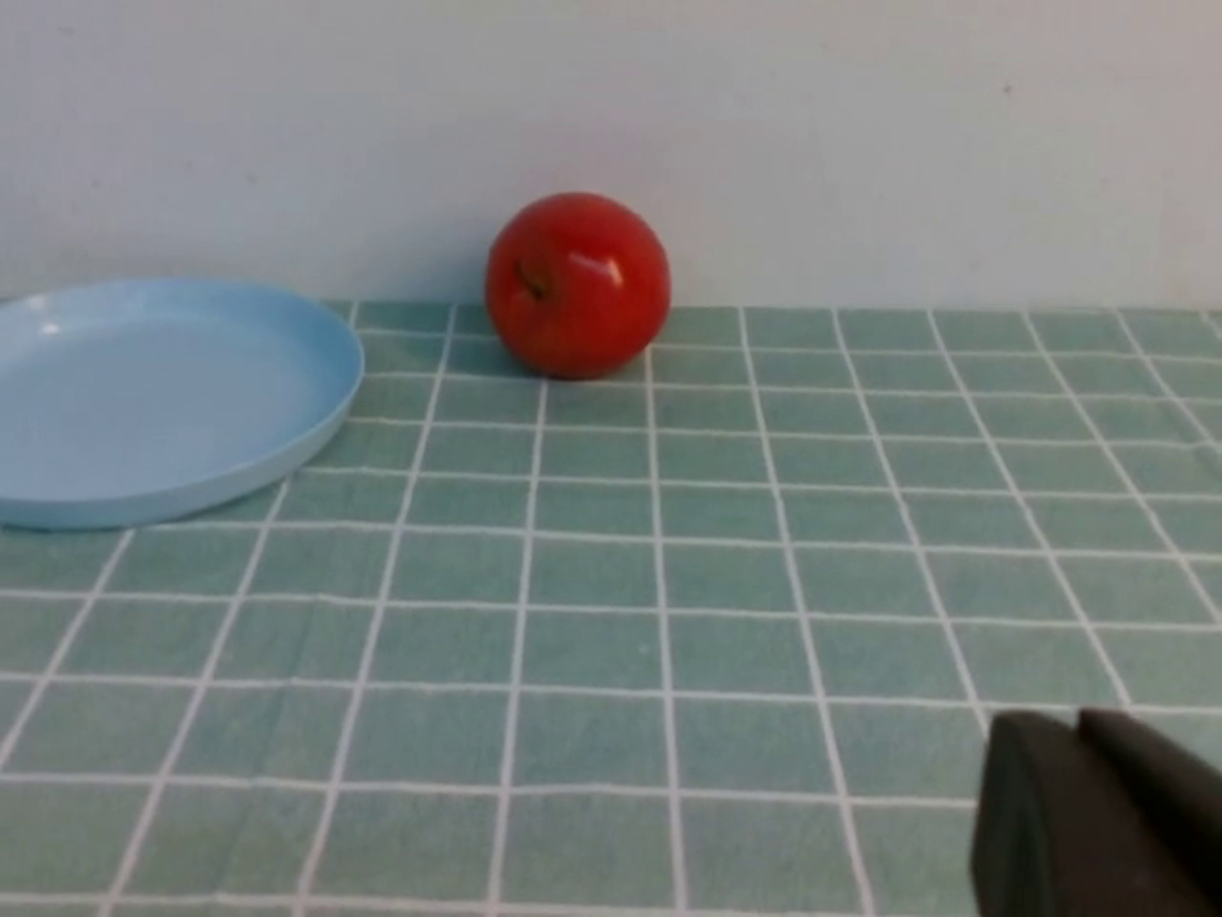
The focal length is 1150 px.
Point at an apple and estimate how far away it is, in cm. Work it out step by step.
Pixel: (577, 285)
Edges: (485, 286), (671, 286)
Size in the image = 671 - 485 = 186 px
True size ≈ 7.6 cm
Distance = focal length * true size / size in the image = 1150 * 7.6 / 186 = 47.0 cm
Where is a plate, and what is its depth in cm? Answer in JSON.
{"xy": [155, 392], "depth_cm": 46.1}
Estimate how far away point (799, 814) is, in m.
0.31
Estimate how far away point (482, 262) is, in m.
0.53
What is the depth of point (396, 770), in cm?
31.9
